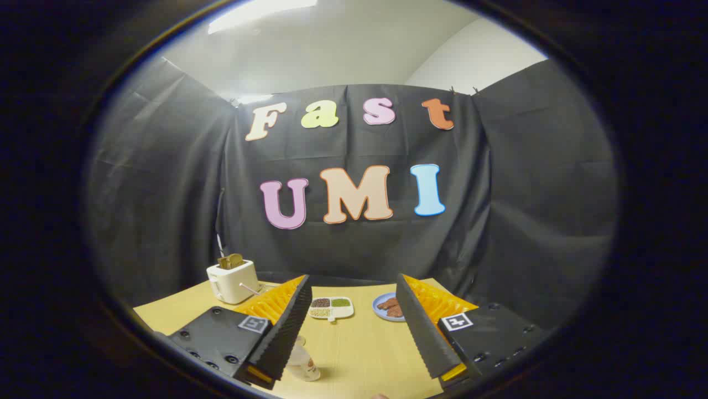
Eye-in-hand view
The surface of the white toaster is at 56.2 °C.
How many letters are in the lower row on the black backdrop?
Three letters

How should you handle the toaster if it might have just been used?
Grip it gently by its outer sides and keep clear of the slots on top, which may be hot.

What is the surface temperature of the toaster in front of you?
The toaster's surface is at 56.2 °C.

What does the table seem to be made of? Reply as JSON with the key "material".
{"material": "wood"}

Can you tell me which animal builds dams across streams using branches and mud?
Beavers build dams across streams using branches and mud.

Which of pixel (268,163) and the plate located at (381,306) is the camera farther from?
pixel (268,163)

